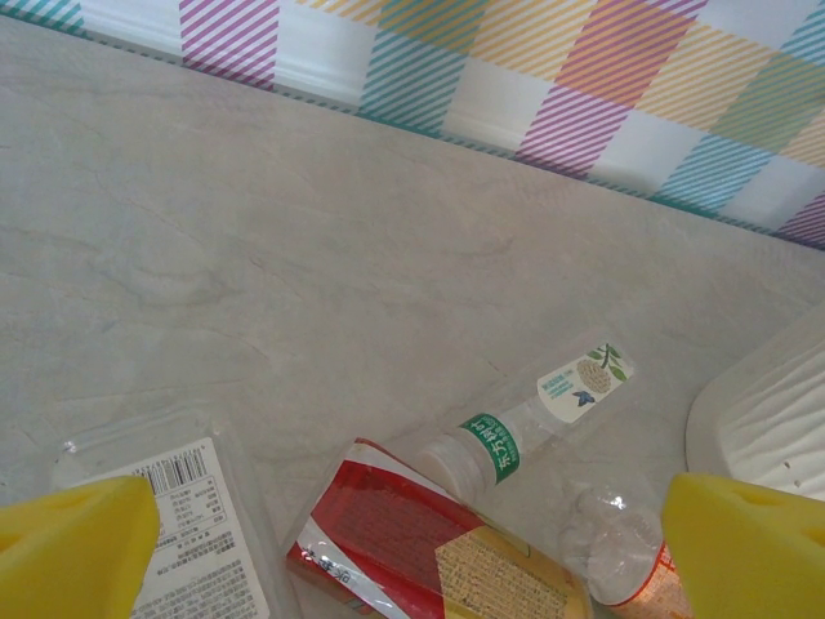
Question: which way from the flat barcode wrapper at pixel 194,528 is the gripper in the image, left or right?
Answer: right

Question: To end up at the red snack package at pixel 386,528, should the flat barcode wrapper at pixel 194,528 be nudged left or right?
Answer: right

